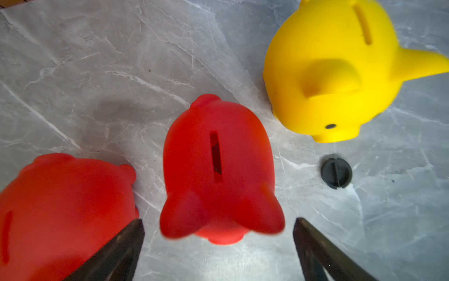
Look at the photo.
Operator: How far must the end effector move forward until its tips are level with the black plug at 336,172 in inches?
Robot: 3.6
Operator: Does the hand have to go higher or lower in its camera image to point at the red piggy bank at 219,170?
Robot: up
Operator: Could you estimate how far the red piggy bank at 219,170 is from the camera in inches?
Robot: 4.1
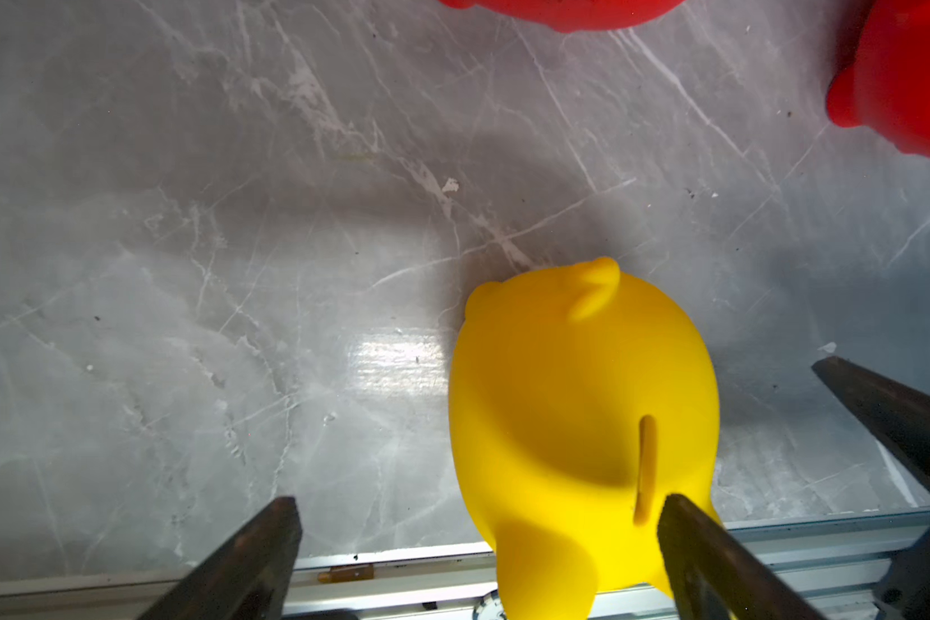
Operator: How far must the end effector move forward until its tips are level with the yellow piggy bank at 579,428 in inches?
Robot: 0.7
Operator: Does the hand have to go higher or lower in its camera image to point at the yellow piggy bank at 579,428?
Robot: up
